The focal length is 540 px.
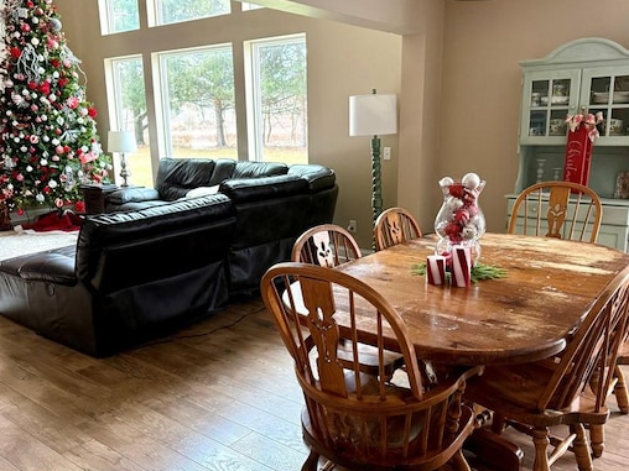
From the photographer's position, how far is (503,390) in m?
1.81

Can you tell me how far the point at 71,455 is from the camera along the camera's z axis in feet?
7.62

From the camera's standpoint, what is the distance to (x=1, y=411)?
2.71 metres

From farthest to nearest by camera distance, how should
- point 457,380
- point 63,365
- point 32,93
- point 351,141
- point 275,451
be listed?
point 32,93
point 351,141
point 63,365
point 275,451
point 457,380

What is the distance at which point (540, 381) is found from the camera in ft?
6.10

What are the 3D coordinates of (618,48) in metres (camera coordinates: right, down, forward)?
(1.99, -1.22, 3.53)

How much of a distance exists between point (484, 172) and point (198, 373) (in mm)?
2949

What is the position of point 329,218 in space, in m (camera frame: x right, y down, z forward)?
(0.14, -0.15, 4.89)

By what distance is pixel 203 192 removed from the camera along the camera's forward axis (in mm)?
5593

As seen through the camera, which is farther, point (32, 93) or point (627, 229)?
point (32, 93)

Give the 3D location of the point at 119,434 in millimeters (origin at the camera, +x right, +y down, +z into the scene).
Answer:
(-900, 921, 2479)

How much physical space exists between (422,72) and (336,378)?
3.51 metres

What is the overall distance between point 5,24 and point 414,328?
7.11 metres

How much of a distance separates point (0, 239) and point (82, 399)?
4.93 meters

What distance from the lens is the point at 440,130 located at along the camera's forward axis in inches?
189

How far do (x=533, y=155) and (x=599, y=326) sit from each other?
115 inches

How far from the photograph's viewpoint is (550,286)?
203cm

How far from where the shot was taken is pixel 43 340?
3.59 m

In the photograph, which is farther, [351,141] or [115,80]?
[115,80]

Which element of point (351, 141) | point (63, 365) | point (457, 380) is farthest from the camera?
point (351, 141)

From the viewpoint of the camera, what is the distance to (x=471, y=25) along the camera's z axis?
450 cm

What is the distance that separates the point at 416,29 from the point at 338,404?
141 inches
